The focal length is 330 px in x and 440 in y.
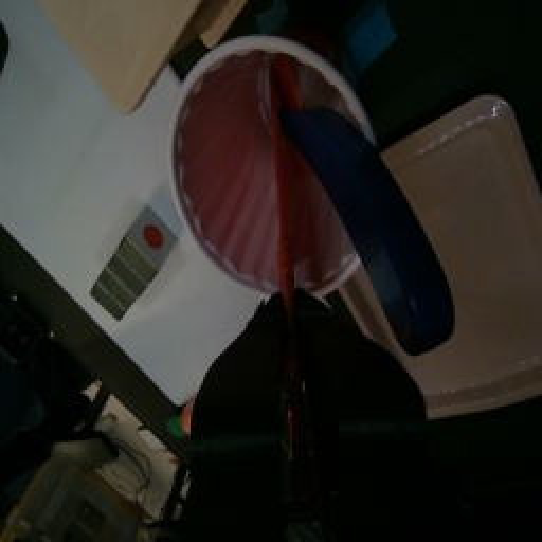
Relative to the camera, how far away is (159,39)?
0.443ft

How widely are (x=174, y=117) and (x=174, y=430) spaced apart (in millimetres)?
441

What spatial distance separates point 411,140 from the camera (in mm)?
231

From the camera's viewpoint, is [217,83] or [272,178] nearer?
[217,83]

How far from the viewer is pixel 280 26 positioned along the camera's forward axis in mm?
216

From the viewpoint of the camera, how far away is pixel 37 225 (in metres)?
0.377

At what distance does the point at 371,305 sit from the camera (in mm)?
315

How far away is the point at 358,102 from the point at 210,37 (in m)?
0.137

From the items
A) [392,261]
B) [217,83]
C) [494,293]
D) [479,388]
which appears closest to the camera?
[392,261]

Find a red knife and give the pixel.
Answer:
[282, 193]

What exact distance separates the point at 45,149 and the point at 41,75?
5.8 centimetres

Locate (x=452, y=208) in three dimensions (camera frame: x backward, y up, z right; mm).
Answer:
(-251, 36, 136)

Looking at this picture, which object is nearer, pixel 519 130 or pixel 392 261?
pixel 392 261

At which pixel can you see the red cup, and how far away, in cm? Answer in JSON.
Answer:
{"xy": [233, 181], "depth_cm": 21.2}

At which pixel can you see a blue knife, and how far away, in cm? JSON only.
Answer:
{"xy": [382, 236], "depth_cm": 11.6}

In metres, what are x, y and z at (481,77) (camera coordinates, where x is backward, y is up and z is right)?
(-0.207, 0.092, 0.132)

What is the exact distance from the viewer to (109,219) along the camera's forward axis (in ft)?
1.127

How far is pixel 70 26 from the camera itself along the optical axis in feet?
0.461

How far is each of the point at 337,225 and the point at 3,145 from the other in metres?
0.352

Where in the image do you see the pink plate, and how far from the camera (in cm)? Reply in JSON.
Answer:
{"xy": [477, 214], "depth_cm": 24.8}

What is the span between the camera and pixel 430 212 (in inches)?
10.09
